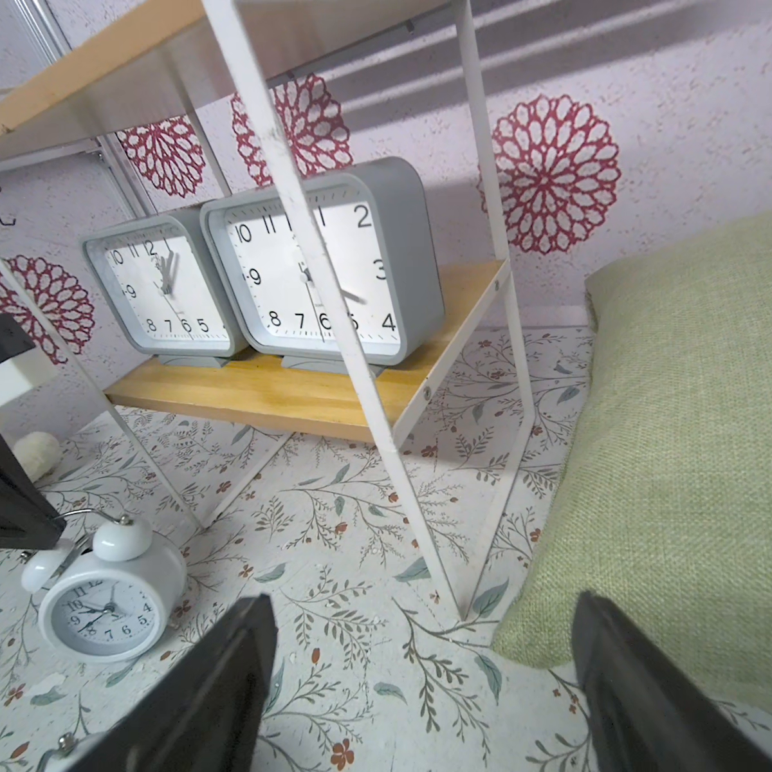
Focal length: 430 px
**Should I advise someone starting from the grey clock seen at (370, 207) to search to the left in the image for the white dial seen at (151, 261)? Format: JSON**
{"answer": "yes"}

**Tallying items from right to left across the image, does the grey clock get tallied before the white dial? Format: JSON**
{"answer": "yes"}

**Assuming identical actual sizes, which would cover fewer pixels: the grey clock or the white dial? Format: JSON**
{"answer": "the white dial"}

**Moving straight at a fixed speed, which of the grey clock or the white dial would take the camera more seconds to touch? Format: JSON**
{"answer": "the white dial"}

